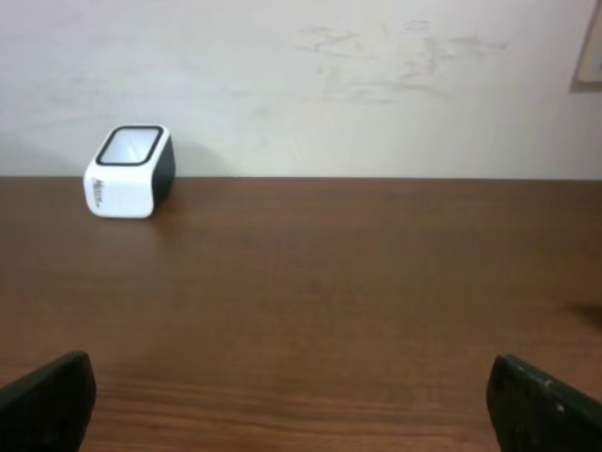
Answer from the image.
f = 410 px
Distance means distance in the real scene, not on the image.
what is distance between the spot at (72, 312) and the spot at (317, 181)
No need to be exact. Don't use digits. -> three hundred seventy-nine millimetres
Which one is less deep in the scene, the spot at (72, 312) or the spot at (317, 181)? -> the spot at (72, 312)
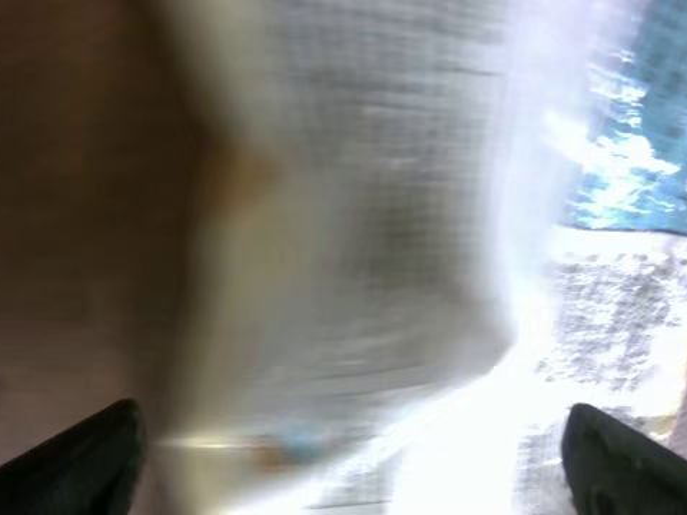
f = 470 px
what is distance between the spot at (182, 179) and the spot at (49, 190)
No need to be exact. Don't use digits. -> thirty-two millimetres
Which one is less deep in the scene, the spot at (527, 488) or the spot at (266, 143)? -> the spot at (266, 143)
